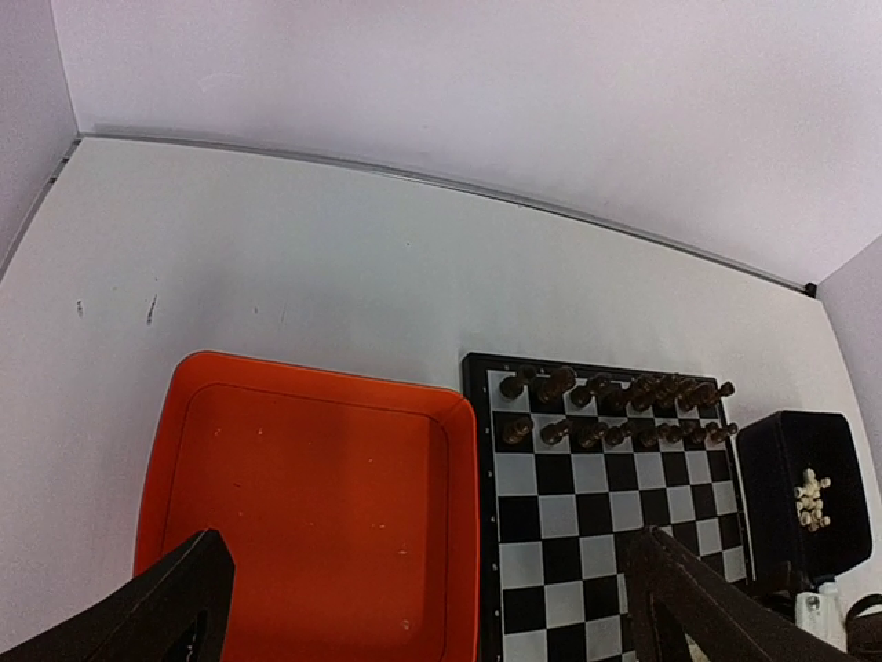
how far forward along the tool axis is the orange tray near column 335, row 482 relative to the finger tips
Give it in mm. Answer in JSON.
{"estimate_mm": 158}
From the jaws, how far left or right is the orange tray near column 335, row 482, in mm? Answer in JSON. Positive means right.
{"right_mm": -61}
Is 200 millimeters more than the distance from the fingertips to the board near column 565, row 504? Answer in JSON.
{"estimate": false}
